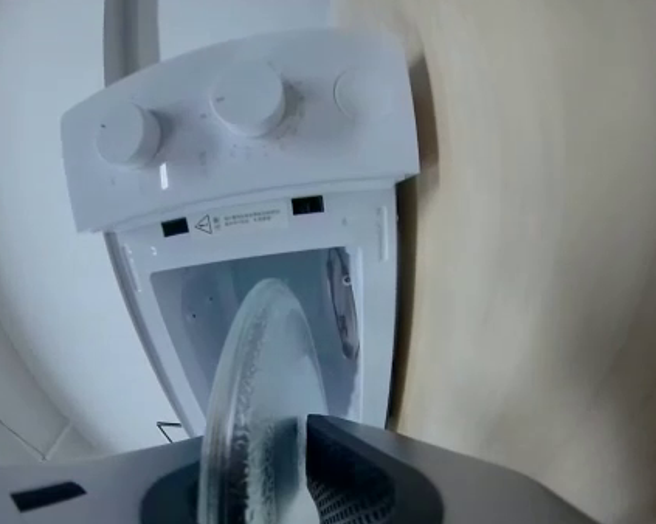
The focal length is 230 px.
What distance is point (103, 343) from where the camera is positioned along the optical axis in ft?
2.812

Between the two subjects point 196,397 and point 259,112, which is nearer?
point 259,112

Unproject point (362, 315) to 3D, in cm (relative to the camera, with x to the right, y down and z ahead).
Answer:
(3.0, 4.5, 19.7)

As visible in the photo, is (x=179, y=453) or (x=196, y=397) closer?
(x=179, y=453)

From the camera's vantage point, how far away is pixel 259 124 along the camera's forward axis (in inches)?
4.44

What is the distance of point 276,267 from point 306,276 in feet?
0.193

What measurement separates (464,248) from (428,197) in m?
0.052

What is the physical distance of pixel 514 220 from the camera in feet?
0.306

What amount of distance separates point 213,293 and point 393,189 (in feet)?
1.012

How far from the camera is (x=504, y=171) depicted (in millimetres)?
96

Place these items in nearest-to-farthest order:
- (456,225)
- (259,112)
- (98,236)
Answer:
(259,112)
(456,225)
(98,236)

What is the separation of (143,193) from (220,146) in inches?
2.30

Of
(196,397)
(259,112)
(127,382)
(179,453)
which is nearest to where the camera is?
(179,453)

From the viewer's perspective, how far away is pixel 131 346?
0.883 meters

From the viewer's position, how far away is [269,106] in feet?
0.358

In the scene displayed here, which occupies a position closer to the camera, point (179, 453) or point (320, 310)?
point (179, 453)

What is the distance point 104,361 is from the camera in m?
0.893

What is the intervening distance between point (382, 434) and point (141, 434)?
2.087 metres

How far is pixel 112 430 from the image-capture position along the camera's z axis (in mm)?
1082

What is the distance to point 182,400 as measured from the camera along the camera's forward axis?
0.196 metres

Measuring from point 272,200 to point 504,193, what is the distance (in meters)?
0.139

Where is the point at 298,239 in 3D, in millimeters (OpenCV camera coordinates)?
(-22, -17, 176)

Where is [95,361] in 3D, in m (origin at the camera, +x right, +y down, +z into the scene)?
(-1.332, 0.508, 0.885)
